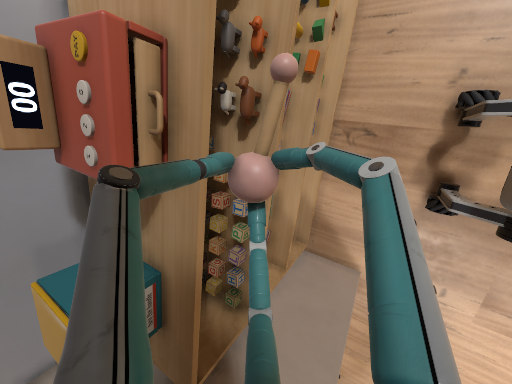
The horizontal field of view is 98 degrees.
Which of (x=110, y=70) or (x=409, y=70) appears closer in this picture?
(x=110, y=70)

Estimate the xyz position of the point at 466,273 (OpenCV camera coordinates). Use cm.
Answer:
(83.9, 32.5, 87.9)

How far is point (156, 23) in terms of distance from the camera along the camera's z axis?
307 mm

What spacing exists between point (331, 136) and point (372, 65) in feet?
1.024

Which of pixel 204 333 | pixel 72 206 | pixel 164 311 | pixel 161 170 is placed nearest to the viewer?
pixel 161 170

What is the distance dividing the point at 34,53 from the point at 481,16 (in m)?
1.185

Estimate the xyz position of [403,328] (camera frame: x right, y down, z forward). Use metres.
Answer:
(0.030, 0.028, 0.045)

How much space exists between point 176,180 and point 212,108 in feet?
1.809

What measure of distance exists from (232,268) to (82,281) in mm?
655

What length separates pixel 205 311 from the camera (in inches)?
26.22

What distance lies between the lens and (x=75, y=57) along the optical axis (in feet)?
0.869

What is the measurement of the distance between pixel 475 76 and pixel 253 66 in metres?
0.800

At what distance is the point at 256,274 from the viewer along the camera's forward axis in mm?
151

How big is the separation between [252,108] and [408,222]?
486mm

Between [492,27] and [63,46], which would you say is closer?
[63,46]

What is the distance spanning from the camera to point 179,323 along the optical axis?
17.03 inches

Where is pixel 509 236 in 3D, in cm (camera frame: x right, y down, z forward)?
(63.9, 11.2, 55.6)

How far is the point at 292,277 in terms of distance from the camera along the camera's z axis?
98.6 centimetres

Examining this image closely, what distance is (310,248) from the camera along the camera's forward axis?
1.201 meters

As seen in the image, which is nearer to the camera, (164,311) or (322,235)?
(164,311)

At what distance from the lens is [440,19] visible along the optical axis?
0.771 m

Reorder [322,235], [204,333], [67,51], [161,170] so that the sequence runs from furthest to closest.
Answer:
[322,235] → [204,333] → [67,51] → [161,170]

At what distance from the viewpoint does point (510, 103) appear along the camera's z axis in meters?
0.548
